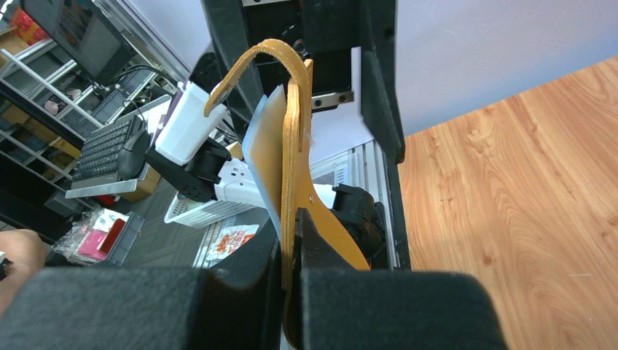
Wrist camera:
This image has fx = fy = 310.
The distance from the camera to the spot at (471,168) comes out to 585 mm.
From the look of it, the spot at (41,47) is 3540 mm from the camera.
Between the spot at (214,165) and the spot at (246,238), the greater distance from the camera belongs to the spot at (246,238).
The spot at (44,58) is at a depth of 3599 mm.
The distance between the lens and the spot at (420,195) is 610 mm.
